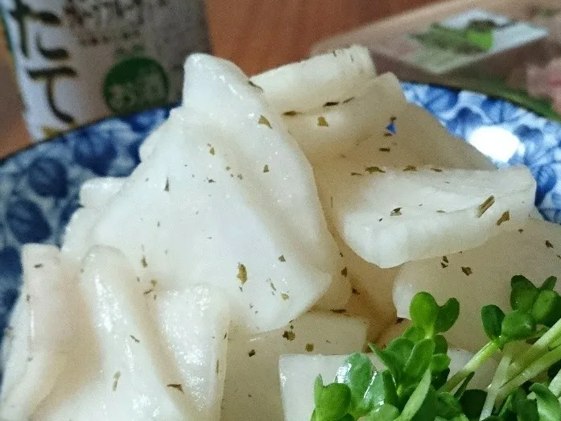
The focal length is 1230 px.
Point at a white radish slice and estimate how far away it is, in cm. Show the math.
Pixel: (210, 229)
Opposite edges: (135, 171), (309, 306)
Size in the image = sqrt((309 - 135)^2 + (306 - 171)^2) = 220 px
Real size ≈ 4.6 cm
Distance = focal length * real size / size in the image = 1230 * 4.6 / 220 = 25.7 cm
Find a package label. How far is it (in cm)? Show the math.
Pixel: (461, 40)
Opposite edges: (382, 53), (545, 29)
Size in the image = sqrt((545 - 382)^2 + (53 - 29)^2) = 165 px
Real size ≈ 6.2 cm
Distance = focal length * real size / size in the image = 1230 * 6.2 / 165 = 46.2 cm
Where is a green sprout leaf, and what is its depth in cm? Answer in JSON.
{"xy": [550, 414], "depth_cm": 22.1}
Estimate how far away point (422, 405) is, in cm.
21.8
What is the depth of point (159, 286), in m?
0.264
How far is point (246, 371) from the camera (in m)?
0.255
